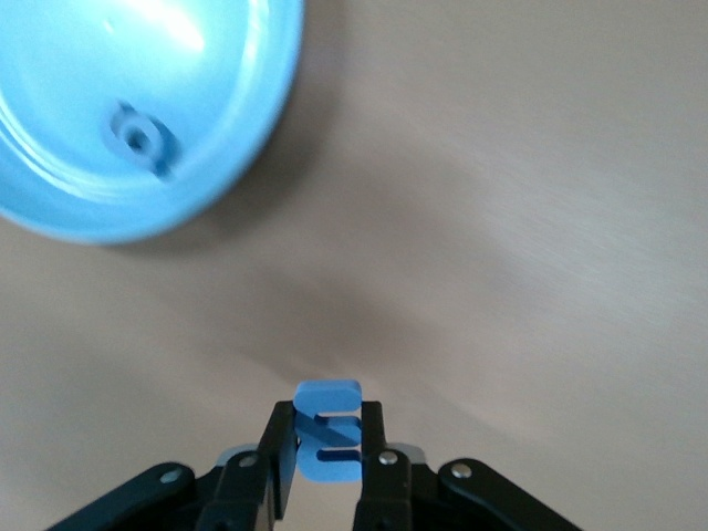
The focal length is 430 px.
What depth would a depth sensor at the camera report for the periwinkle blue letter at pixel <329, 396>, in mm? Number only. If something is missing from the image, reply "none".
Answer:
148
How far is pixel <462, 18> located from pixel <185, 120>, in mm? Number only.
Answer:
132
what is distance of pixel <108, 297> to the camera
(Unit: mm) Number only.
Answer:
230
